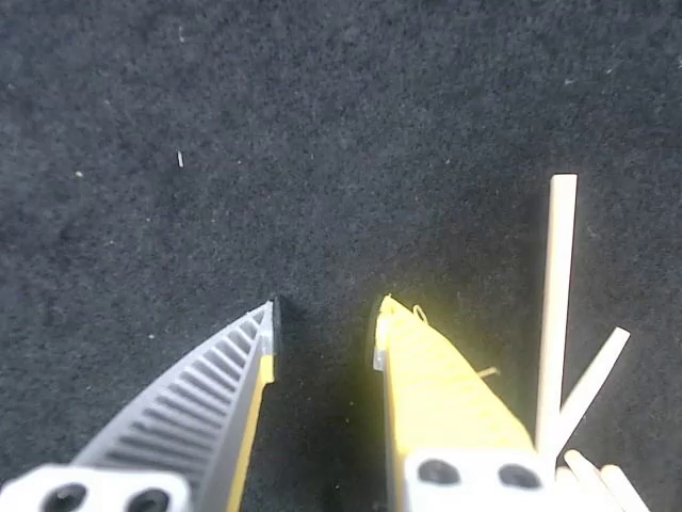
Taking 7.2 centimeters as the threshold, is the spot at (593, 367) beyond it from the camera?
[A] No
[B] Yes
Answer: [B]
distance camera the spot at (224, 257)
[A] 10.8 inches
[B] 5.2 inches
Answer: [B]
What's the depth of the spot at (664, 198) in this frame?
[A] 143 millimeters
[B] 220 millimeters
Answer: [A]
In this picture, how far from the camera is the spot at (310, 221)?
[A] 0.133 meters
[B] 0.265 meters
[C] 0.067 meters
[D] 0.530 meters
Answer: [A]
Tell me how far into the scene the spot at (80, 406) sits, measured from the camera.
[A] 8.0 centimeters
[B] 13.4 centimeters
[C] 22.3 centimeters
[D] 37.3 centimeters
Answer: [B]
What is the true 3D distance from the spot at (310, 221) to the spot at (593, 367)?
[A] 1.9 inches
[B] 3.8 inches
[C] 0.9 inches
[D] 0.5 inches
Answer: [B]
